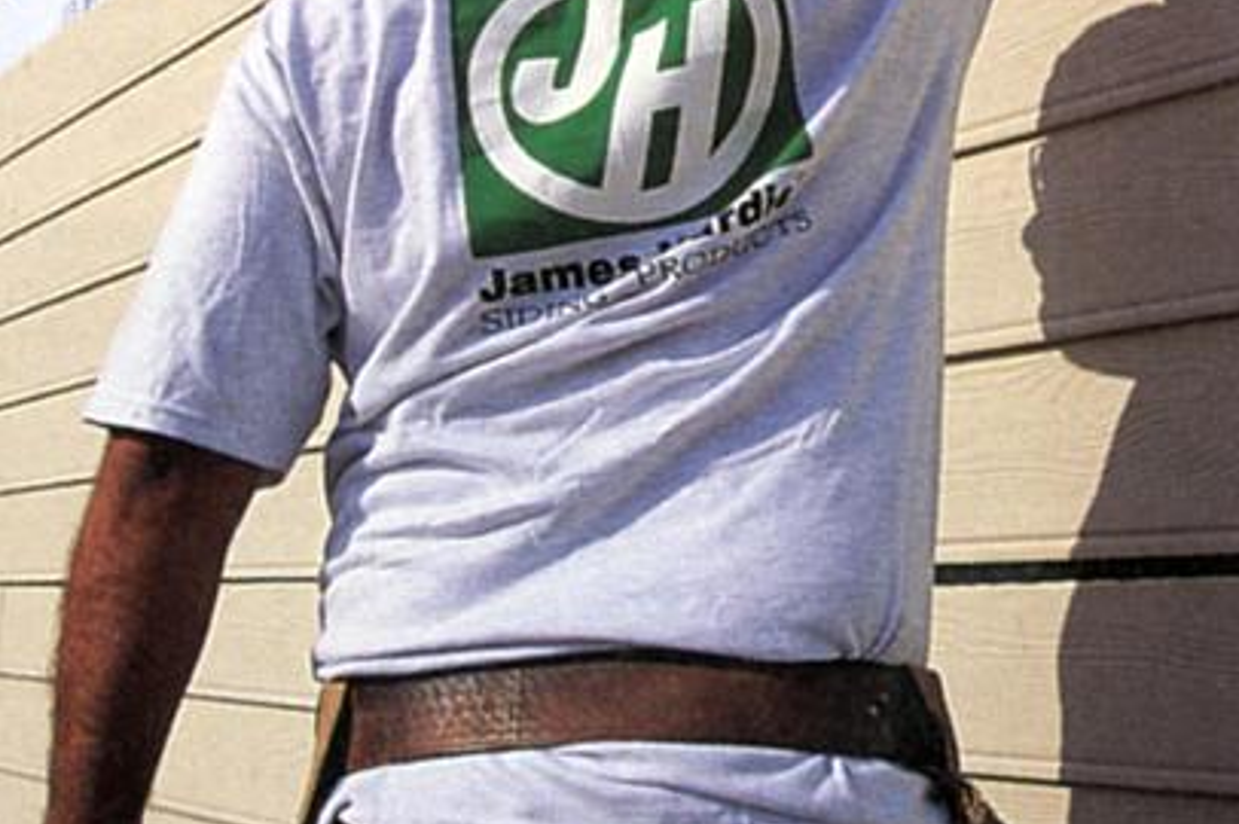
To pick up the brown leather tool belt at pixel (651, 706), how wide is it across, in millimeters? 59 mm.
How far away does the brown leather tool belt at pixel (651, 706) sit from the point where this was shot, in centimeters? 186.5 cm.
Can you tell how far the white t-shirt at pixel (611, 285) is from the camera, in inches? 76.4 in.
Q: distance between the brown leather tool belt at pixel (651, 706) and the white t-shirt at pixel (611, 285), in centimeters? 27.7 cm.
